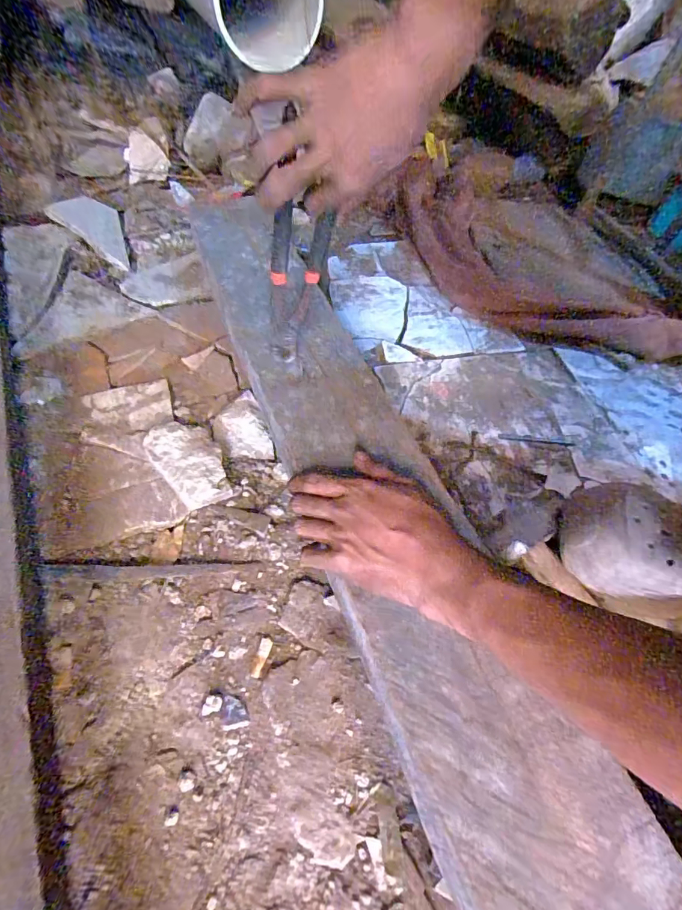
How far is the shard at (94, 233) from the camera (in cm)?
74.1
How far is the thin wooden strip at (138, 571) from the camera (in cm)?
41.7
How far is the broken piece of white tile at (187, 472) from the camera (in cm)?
47.7
